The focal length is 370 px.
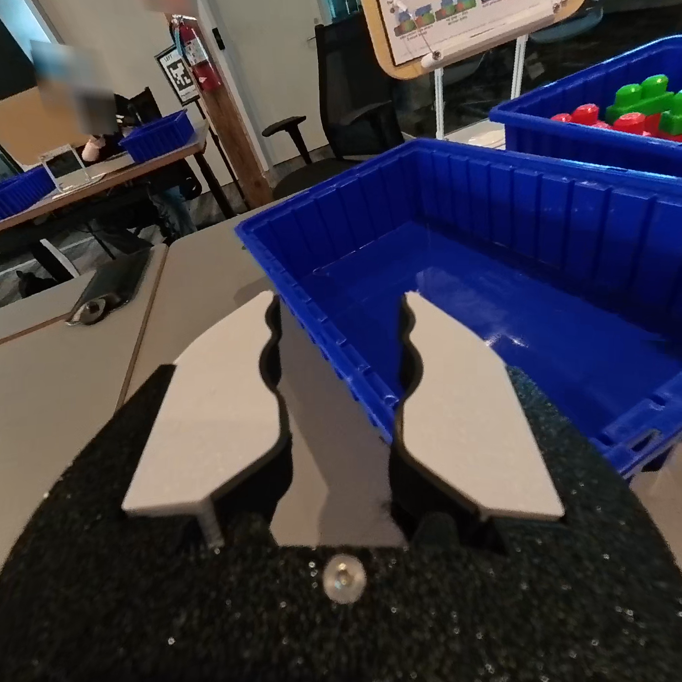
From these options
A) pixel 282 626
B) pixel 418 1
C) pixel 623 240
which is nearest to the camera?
pixel 282 626

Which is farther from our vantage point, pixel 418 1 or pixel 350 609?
pixel 418 1

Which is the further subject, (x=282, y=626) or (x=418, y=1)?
(x=418, y=1)

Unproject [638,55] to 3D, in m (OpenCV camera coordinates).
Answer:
(0.399, -0.386, 0.477)

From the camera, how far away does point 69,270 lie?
84.96 inches

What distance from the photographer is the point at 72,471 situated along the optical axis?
0.224 ft

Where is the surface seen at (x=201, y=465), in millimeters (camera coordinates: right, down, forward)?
(-26, 23, 70)

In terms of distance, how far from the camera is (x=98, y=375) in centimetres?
46.8

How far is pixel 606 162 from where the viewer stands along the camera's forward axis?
354 mm

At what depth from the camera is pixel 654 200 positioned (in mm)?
262

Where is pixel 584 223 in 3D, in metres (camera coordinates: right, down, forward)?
(0.212, -0.103, 0.317)

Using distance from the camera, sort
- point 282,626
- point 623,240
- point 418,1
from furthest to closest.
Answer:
point 418,1 → point 623,240 → point 282,626

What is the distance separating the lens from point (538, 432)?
0.251ft

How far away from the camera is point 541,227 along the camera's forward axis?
35.8cm

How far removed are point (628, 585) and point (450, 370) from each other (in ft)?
0.16

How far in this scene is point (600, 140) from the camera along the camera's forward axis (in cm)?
33.8

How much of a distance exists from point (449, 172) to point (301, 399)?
32.0 centimetres

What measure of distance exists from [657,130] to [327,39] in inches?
66.78

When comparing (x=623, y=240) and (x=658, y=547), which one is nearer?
(x=658, y=547)

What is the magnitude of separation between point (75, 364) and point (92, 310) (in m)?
0.12

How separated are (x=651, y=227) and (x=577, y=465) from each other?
0.29 metres

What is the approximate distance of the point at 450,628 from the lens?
4.7 cm

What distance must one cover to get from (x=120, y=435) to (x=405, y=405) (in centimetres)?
5.9
